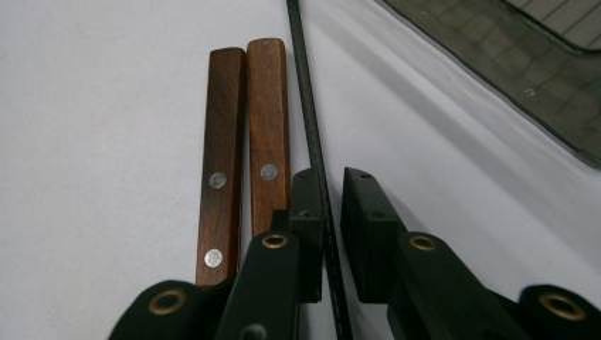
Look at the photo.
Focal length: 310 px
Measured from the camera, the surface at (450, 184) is 113 mm away.
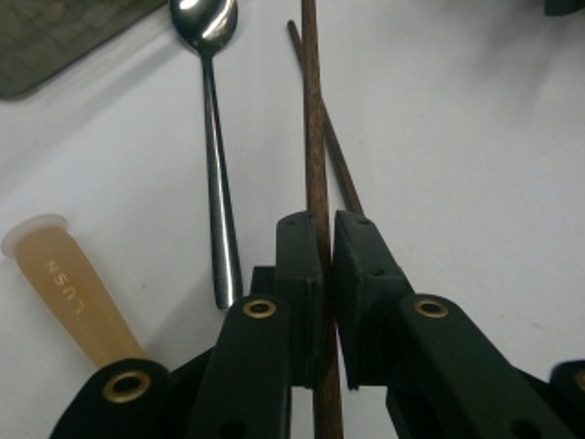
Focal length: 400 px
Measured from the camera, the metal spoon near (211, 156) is 173 mm away.
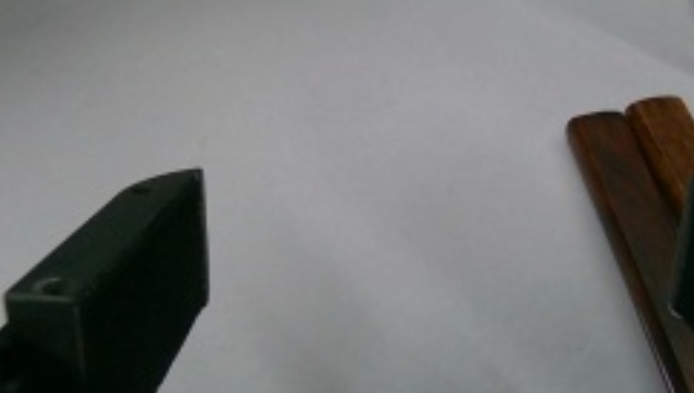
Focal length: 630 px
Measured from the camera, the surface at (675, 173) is 149 mm away.
